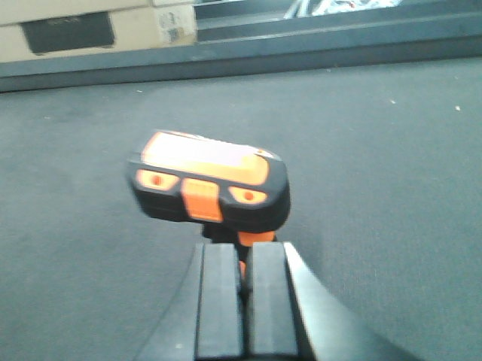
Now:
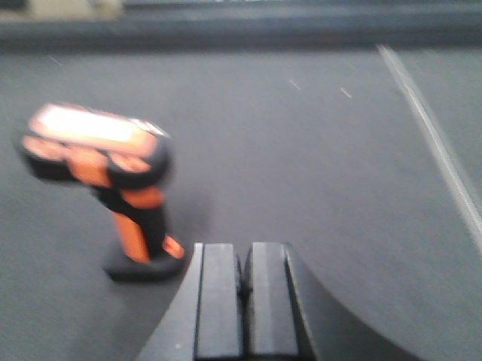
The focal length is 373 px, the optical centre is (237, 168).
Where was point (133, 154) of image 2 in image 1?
[248, 183]
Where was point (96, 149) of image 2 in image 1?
[207, 178]
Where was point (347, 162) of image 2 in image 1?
[476, 189]
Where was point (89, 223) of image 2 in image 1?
[181, 258]
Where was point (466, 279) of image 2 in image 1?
out of view
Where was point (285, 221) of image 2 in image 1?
[409, 262]
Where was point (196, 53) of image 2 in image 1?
[275, 73]
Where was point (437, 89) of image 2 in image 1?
out of view
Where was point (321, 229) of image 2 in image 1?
[459, 273]
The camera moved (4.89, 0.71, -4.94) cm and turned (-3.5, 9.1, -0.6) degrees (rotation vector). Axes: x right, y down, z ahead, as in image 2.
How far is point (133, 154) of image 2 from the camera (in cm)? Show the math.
In image 1: (248, 183)
Lens distortion: small
With the camera's turn undone = (248, 183) rotated by (3.5, -9.1, 0.6) degrees = (188, 160)
Parallax in x = 188 - 133 = 55 px
Pixels from centre = 188 - 237 = -49 px
Depth = (focal length × move right - pixels from centre × move ahead) / parallax = (373 × 4.89 - (-49) × (-4.94)) / 55 = (1823.97 - 242.06) / 55 = 1581.91 / 55 = 28.8 cm
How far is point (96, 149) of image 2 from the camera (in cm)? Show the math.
In image 1: (207, 178)
Lens distortion: small
With the camera's turn undone = (207, 178) rotated by (3.5, -9.1, 0.6) degrees = (146, 154)
Parallax in x = 146 - 96 = 50 px
Pixels from centre = 146 - 237 = -91 px
Depth = (focal length × move right - pixels from centre × move ahead) / parallax = (373 × 4.89 - (-91) × (-4.94)) / 50 = (1823.97 - 449.54) / 50 = 1374.43 / 50 = 27.5 cm
